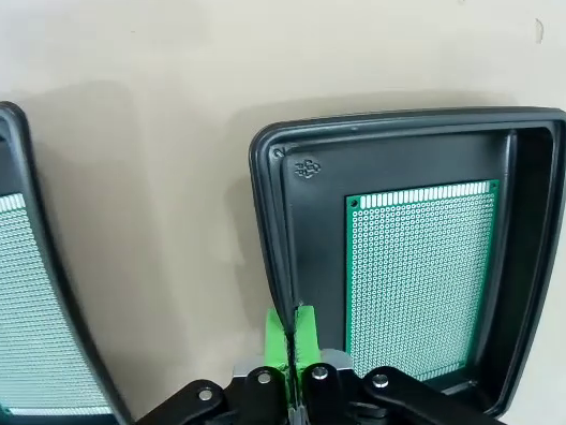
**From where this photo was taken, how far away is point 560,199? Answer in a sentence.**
From the viewpoint of this photo, point 560,199 is 0.137 m away.

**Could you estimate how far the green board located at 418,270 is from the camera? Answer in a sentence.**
Measured from the camera, the green board located at 418,270 is 0.162 m away.

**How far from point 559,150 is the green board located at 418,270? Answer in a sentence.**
A straight line from the green board located at 418,270 to point 559,150 would be 0.082 m long.

